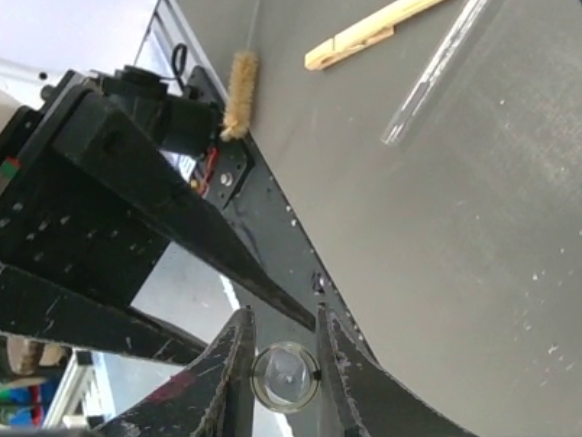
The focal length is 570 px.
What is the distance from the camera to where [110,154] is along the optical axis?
0.582 feet

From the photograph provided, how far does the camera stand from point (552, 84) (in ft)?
1.075

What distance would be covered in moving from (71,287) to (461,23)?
0.311m

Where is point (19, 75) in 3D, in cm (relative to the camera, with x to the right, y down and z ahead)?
(-39.7, -20.8, 84.2)

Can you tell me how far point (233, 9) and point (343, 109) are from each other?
0.850 feet

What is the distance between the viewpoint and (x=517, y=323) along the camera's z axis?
0.327m

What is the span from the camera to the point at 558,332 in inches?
12.07

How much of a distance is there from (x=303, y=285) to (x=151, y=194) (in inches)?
12.43

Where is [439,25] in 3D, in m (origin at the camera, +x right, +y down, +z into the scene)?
(0.105, -0.136, 0.404)

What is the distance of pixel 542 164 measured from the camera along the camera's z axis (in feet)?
1.071

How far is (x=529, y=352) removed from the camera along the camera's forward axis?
1.045ft

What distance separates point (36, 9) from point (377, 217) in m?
0.621

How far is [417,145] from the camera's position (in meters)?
0.408

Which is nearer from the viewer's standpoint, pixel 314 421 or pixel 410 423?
pixel 410 423

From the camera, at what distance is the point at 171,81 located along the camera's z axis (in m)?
0.759

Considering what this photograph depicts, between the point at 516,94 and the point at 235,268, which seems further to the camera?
the point at 516,94

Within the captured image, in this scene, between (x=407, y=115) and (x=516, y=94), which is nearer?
(x=516, y=94)

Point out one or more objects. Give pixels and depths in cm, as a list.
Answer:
- short wooden stick (398, 13): 41.9 cm
